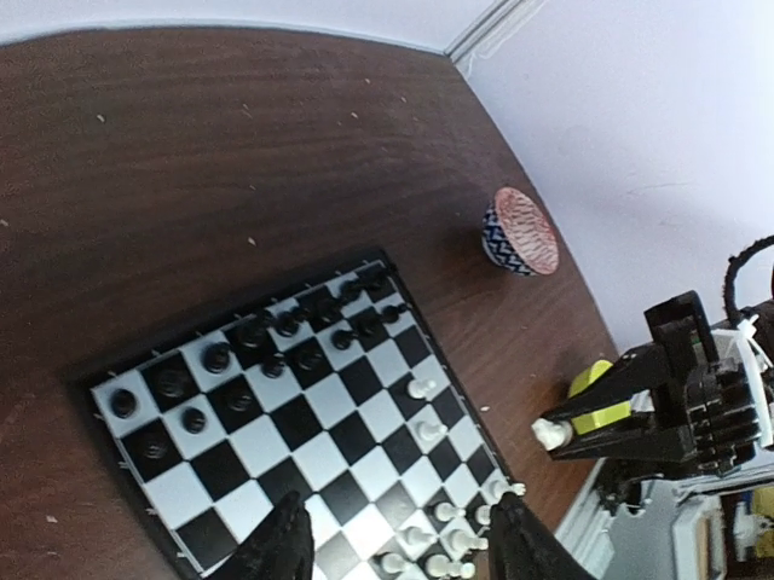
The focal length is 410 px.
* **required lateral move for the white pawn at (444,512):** right
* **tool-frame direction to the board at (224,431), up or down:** down
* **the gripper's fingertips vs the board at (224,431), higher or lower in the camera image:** lower
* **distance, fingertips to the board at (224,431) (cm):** 18
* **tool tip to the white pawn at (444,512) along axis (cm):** 14
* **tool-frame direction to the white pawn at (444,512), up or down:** down
